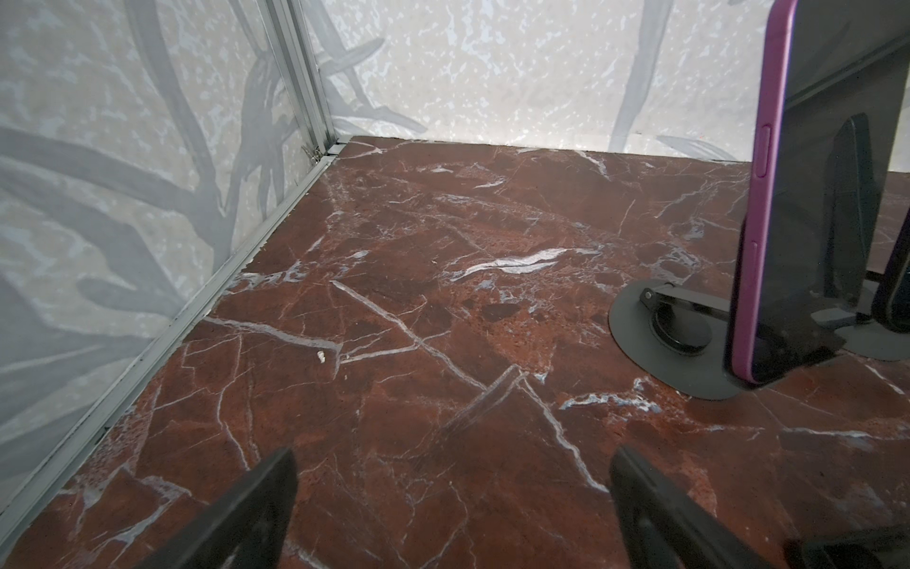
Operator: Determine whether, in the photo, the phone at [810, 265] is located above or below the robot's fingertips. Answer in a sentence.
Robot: The phone at [810, 265] appears above the robot's fingertips in the photo.
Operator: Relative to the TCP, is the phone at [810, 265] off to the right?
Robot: Yes.
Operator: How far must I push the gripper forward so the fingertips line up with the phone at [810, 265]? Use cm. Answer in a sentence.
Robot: Measured along the approach axis, the fingertips are short of the phone at [810, 265] by 6.1 centimeters.
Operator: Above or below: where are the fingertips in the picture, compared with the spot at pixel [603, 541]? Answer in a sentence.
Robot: The fingertips appear above the spot at pixel [603, 541] in the picture.
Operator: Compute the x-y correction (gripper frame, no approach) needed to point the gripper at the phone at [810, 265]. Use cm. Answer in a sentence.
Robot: The in-plane displacement from the gripper axis to the phone at [810, 265] amounts to 15.2 centimeters right and 3.3 centimeters up.
